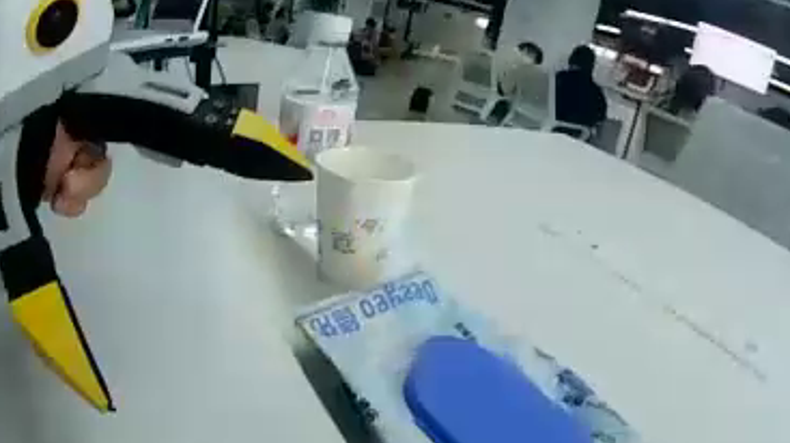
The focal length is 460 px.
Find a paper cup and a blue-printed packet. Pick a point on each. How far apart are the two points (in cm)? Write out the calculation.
Paper cup: at (362, 183), depth ≈ 26.8 cm
Blue-printed packet: at (373, 330), depth ≈ 25.3 cm
Gap in the image plane ≈ 8.6 cm
Depth gap = 26.8 - 25.3 = 1.5 cm
Total distance = √(gap in the image plane² + depth gap²) = √(8.6² + 1.5²) = 8.7 cm
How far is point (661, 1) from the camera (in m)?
3.721
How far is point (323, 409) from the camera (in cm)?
22.0
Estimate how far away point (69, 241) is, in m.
0.303
